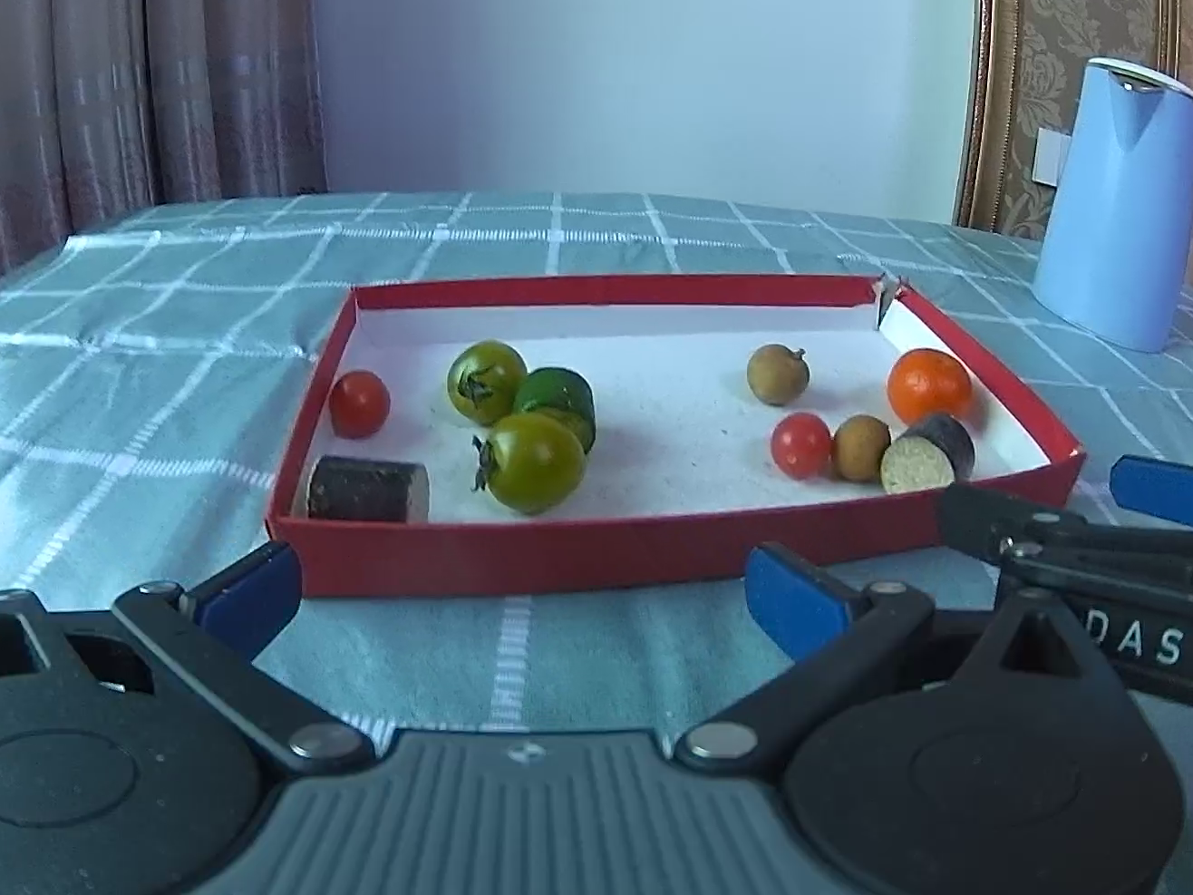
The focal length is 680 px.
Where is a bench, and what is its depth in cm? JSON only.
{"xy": [92, 391], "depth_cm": 31.6}
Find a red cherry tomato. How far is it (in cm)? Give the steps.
Position in the image: (358, 405)
Edges: (358, 370), (358, 439)
Size in the image = 439 − 370 = 69 px
True size ≈ 2.9 cm
Distance = focal length × true size ÷ size in the image = 680 × 2.9 ÷ 69 = 28.6 cm
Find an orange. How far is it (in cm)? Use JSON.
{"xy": [928, 386], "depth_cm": 27.4}
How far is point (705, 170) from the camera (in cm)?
113.8
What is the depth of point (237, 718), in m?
0.063
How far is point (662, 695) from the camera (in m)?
0.175
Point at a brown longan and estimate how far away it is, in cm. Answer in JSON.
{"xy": [777, 376], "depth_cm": 29.8}
